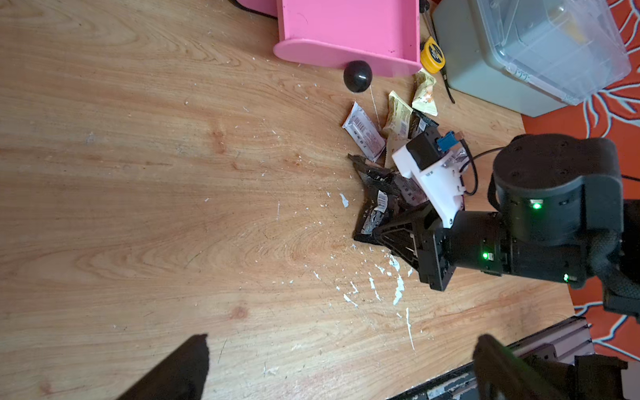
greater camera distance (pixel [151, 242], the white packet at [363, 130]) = The white packet at [363, 130]
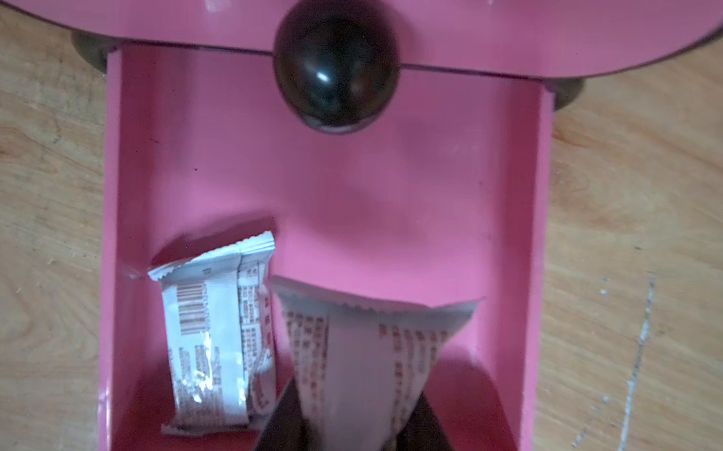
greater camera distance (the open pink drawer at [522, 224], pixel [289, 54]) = The open pink drawer at [522, 224]
